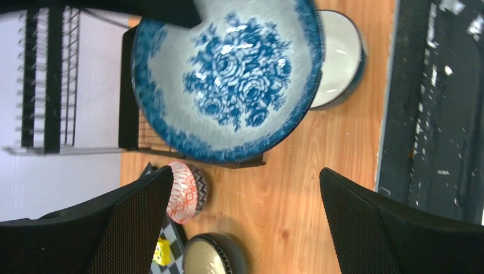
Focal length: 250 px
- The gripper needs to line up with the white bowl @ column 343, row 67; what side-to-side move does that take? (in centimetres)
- Right 10.3 cm
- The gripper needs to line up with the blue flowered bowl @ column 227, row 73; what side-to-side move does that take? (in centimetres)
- Left 1.5 cm
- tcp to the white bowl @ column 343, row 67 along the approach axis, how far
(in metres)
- 0.149 m
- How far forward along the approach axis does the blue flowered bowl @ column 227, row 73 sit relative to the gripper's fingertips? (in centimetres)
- 7.7 cm
